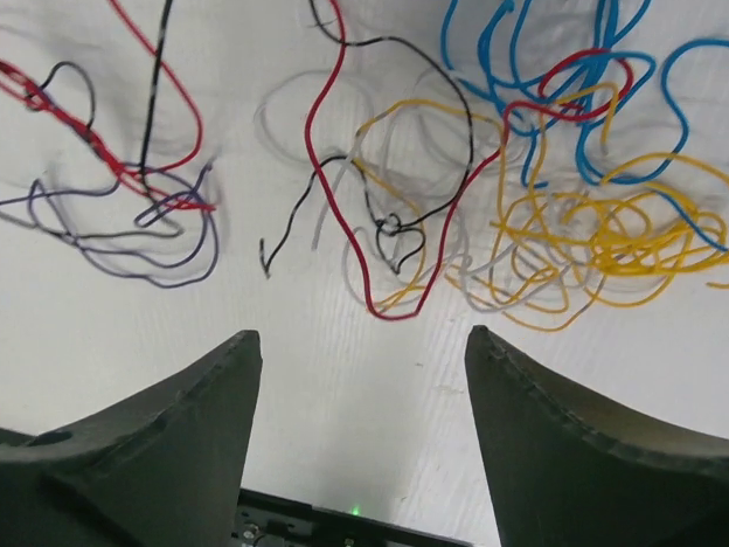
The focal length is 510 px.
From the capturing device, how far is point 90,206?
0.831 feet

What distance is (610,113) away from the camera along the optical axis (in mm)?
182

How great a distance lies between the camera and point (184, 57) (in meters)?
0.20

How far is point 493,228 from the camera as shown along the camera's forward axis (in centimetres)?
21.9

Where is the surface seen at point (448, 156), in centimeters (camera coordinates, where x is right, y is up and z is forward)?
(3.3, 4.8, 20.3)

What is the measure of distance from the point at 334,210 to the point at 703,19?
5.93 inches

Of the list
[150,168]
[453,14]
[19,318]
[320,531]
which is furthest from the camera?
[320,531]

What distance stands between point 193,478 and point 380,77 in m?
0.15

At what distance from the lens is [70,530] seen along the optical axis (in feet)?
0.18

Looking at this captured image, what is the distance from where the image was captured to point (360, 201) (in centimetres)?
22.3

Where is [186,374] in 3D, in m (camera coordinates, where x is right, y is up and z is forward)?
(-0.038, -0.021, 0.104)

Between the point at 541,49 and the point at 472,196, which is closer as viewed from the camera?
the point at 541,49

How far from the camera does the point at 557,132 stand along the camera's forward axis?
7.47 inches

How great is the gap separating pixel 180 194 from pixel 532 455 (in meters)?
0.20

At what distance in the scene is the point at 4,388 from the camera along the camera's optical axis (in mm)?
378

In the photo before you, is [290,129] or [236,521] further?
[236,521]

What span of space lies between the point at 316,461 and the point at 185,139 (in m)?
0.24

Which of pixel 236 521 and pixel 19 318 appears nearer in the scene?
pixel 19 318

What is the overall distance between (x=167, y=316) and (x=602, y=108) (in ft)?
0.81

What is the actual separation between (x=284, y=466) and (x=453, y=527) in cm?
13.7

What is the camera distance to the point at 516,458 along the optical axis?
99 mm

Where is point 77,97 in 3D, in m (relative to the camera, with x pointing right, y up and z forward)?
(-0.126, 0.077, 0.218)

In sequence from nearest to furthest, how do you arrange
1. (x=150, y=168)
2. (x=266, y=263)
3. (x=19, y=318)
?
(x=150, y=168) < (x=266, y=263) < (x=19, y=318)
